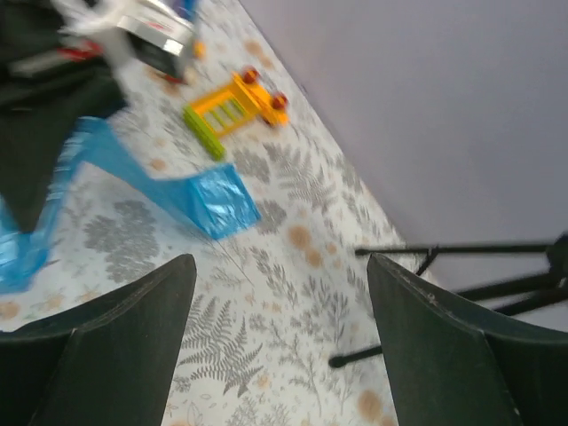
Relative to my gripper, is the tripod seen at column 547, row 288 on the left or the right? right
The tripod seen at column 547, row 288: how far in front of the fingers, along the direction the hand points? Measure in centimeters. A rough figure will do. 6 centimeters
